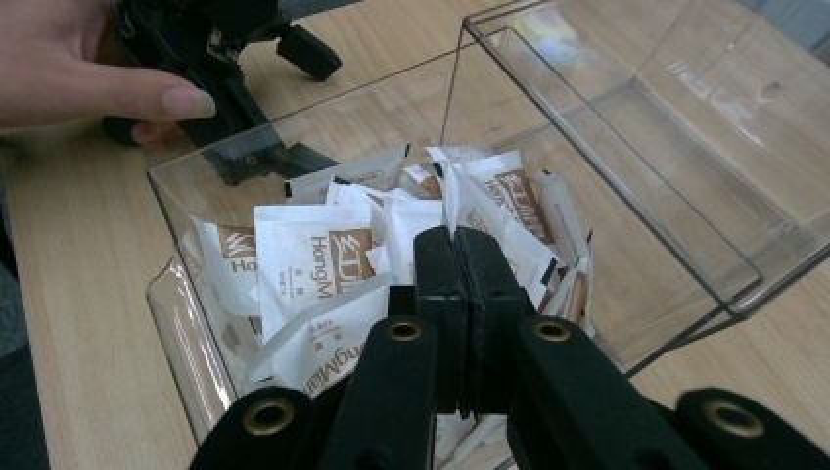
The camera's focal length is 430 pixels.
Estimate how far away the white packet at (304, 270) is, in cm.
17.4
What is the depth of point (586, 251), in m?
0.181
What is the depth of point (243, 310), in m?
0.165
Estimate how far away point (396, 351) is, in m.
0.067
